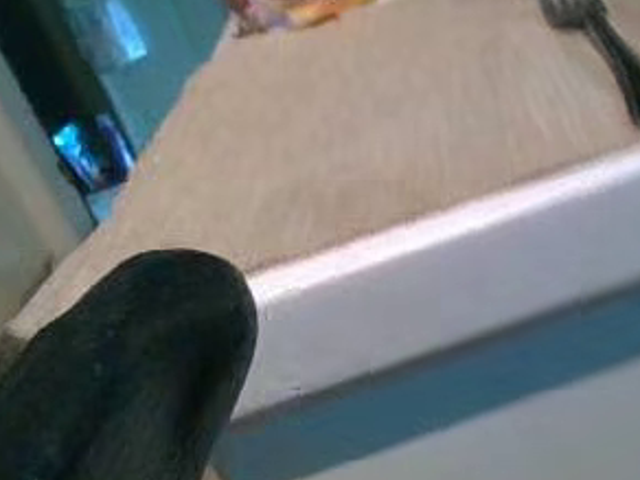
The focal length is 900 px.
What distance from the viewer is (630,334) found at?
0.297 meters

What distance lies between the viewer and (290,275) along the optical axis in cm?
27.9

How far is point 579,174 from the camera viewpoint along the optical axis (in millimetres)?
260

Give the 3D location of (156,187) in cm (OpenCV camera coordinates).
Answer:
(-7.0, -2.3, 40.7)

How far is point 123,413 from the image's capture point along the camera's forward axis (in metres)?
0.074

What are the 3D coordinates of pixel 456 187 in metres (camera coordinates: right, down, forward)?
(0.044, -0.017, 0.284)

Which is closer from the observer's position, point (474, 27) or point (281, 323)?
point (281, 323)

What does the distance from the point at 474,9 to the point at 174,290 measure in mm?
408

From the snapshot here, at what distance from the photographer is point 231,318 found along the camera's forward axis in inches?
3.87

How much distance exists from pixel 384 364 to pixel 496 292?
42 mm

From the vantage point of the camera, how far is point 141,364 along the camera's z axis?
0.078m

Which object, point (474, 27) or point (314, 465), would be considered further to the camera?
point (474, 27)

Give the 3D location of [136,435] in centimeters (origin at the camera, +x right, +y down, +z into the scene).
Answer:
(-1.5, 1.6, 7.7)

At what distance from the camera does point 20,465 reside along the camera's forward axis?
6.5cm

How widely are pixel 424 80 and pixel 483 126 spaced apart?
83 mm

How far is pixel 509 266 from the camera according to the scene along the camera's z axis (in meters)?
0.265

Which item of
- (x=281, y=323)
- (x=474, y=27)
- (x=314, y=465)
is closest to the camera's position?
(x=281, y=323)

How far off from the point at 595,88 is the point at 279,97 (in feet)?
0.615

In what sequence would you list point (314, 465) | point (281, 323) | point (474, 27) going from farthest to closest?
point (474, 27)
point (314, 465)
point (281, 323)

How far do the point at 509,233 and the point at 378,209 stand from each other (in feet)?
0.160

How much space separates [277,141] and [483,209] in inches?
6.07

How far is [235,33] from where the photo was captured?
61.7 cm
